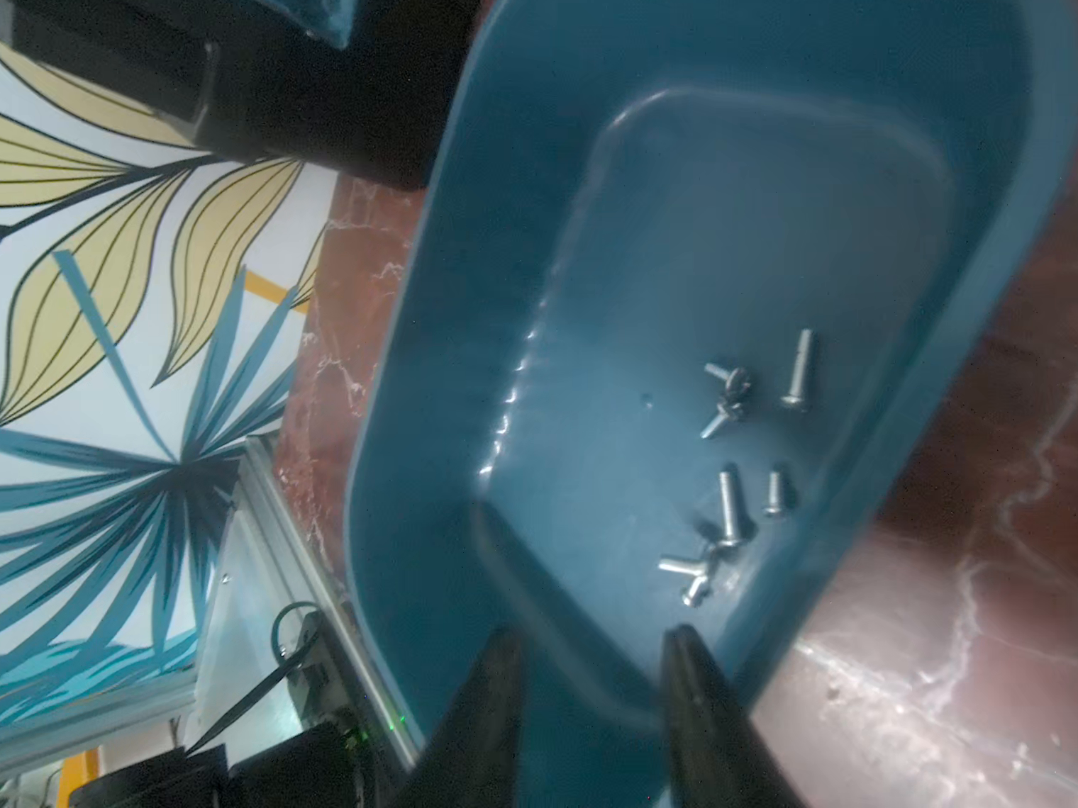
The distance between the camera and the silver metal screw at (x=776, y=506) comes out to 15.1 centimeters.
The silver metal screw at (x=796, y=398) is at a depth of 14.7 centimeters.
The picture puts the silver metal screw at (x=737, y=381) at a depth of 16.0 centimeters.
